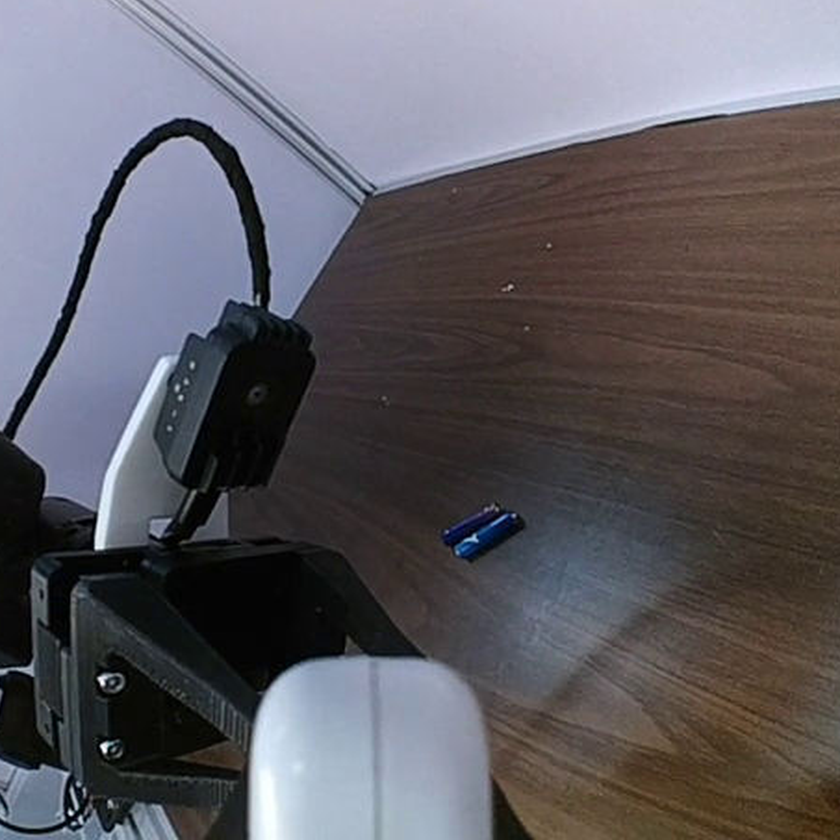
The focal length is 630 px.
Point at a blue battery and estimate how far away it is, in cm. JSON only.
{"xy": [507, 523], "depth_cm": 36.1}
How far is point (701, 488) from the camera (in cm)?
28.5
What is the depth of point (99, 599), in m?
0.143
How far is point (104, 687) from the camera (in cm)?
14.2
